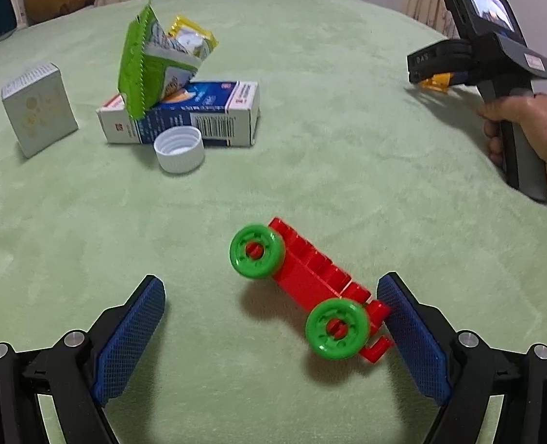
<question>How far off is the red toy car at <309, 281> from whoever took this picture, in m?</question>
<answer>0.101 meters</answer>
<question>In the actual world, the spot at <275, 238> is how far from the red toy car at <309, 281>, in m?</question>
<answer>0.019 meters</answer>
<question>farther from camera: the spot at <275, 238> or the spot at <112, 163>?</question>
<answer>The spot at <112, 163></answer>
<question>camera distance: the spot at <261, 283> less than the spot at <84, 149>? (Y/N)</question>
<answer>Y</answer>
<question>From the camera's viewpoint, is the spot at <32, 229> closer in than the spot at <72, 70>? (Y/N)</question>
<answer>Y</answer>
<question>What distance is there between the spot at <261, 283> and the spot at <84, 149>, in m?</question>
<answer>0.184 meters</answer>
